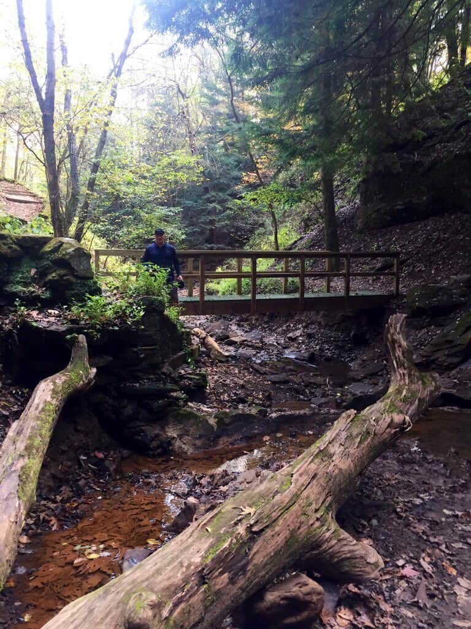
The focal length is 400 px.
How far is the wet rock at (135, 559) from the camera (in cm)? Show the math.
Edges: (121, 571), (152, 550)
True size ≈ 31.5 cm
Size in the image = √((152 - 121)² + (571 - 550)²) = 37 px
Distance = focal length × true size / size in the image = 400 × 31.5 / 37 = 340.5 cm
